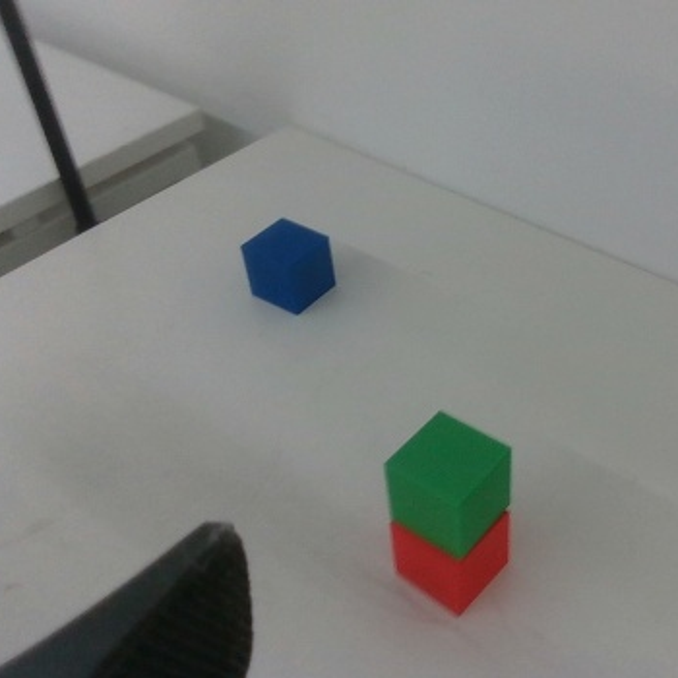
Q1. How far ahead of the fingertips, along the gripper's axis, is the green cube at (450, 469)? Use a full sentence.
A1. Counting only the direction the gripper points, the green cube at (450, 469) is ahead of the jaw tips by 31.4 cm.

